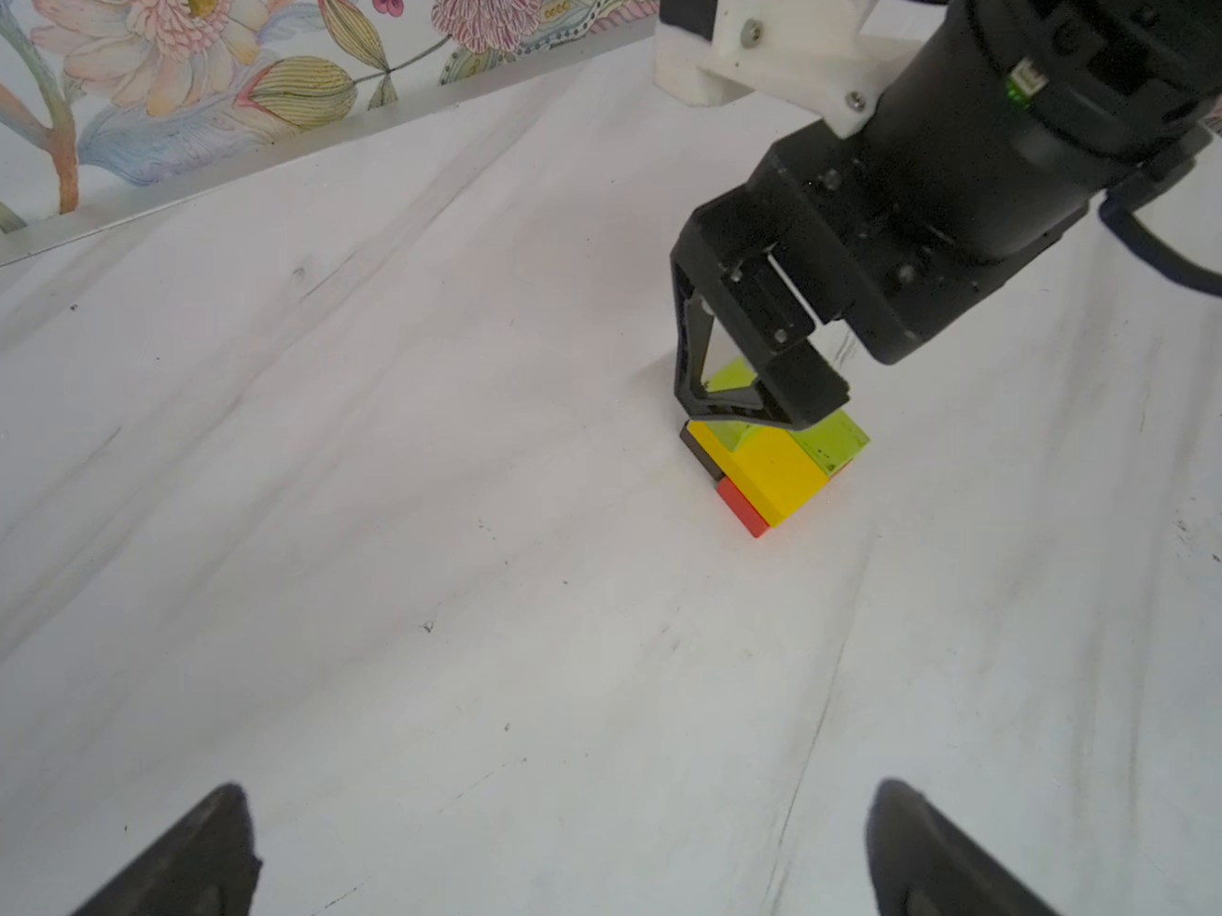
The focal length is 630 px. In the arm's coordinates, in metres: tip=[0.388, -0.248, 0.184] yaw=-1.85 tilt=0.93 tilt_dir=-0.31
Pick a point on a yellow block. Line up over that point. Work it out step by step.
Yellow block: pixel (773, 472)
Where the gripper would land: (536, 811)
Gap right in the image ≈ 0.104 m
Gap up in the image ≈ 0.127 m
Image right, in the arm's axes = (cos(yaw), sin(yaw)) = (cos(-1.85), sin(-1.85)) = (-0.276, -0.961)
Image up, in the arm's axes = (-sin(yaw), cos(yaw)) = (0.961, -0.276)
Move = gap right × image right + gap up × image up = 0.104 × (-0.276, -0.961) + 0.127 × (0.961, -0.276) = (0.093, -0.135) m
Target = tip + move = (0.388, -0.248) + (0.093, -0.135) = (0.481, -0.383) m
Distance to move = √(0.093² + (-0.135)²) = 0.164 m
Already lined up (within 0.02 m)? 0.164 ≥ 0.02, so no
